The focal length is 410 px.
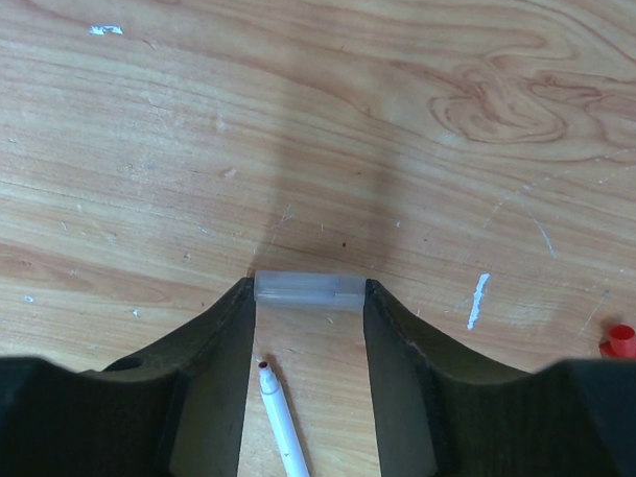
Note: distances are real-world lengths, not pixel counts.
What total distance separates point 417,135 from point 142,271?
4.25 inches

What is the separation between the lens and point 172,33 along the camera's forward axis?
11.5cm

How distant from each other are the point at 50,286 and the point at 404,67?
147 mm

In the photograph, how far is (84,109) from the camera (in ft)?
0.403

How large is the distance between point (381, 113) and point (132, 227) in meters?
0.093

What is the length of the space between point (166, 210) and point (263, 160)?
38 millimetres

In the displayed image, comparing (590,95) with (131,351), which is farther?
(131,351)

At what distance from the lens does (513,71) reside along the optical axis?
12.3cm

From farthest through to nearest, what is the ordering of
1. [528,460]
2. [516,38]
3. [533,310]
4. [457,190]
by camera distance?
[533,310], [457,190], [516,38], [528,460]

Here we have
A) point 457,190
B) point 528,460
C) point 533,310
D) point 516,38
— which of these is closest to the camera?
point 528,460

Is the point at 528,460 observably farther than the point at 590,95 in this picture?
No

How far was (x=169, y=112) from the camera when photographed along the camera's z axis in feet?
0.408

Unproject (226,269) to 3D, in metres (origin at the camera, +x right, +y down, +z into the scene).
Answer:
(-0.034, 0.011, 0.149)

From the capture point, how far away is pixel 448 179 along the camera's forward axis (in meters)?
0.137

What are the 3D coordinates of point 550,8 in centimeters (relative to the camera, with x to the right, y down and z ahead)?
(6.7, -6.6, 11.6)

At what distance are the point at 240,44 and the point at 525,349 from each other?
0.524ft

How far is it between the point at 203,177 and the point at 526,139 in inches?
4.21

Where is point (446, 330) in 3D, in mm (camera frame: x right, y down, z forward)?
(52, 37, 165)

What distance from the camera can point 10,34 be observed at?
0.113 m

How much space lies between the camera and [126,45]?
0.116 meters

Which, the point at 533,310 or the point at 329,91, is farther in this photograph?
the point at 533,310

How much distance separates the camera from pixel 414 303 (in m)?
0.158

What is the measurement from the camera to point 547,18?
11.7 cm
